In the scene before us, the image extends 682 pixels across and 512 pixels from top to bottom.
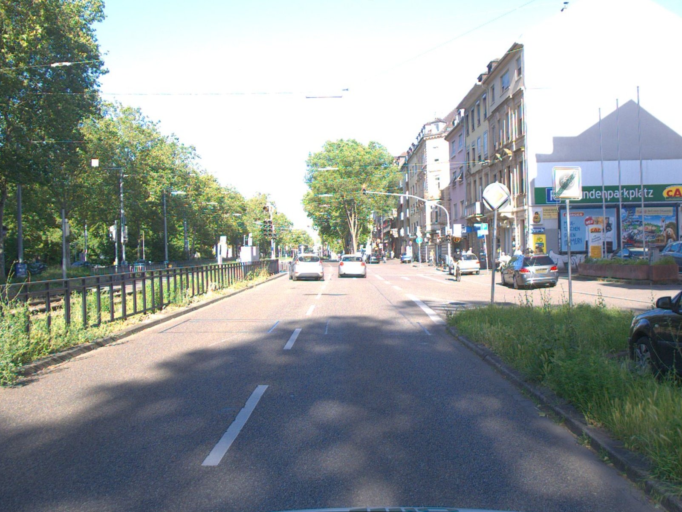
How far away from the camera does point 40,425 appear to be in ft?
20.3

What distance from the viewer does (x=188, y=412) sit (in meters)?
6.59

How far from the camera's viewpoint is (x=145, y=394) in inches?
291

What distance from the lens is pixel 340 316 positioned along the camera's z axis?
53.9 ft

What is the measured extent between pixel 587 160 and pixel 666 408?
40.9 meters

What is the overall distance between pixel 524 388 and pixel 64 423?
15.4 feet

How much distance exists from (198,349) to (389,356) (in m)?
2.97

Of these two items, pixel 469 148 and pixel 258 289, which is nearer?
pixel 258 289

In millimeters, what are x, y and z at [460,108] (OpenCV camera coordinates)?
(10928, -12875, 62546)

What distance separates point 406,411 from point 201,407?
197 cm

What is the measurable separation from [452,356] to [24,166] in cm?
3875

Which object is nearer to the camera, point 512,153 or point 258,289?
point 258,289

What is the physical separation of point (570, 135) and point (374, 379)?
3884cm

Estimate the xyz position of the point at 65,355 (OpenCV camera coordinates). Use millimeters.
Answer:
(-3814, 1317, 9719)

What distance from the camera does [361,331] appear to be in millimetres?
13200

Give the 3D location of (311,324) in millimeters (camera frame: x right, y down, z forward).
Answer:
(-601, 1369, 14372)

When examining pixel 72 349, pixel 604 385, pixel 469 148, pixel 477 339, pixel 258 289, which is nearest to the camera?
pixel 604 385

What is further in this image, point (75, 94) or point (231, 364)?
point (75, 94)

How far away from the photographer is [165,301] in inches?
671

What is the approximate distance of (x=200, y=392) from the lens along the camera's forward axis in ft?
24.7

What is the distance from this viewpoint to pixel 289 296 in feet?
78.1

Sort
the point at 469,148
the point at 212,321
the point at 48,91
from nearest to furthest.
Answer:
the point at 212,321 → the point at 48,91 → the point at 469,148

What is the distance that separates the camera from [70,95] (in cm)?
3923
